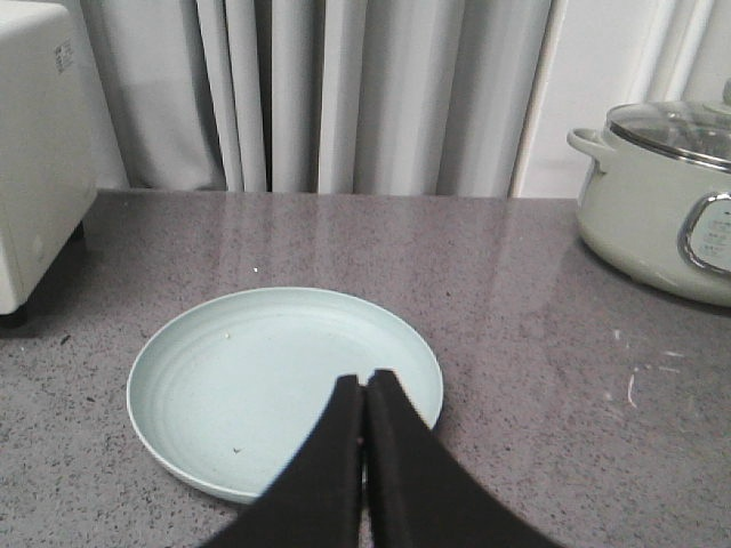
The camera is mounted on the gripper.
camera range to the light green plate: 376 millimetres.
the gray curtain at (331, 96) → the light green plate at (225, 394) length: 421 millimetres.
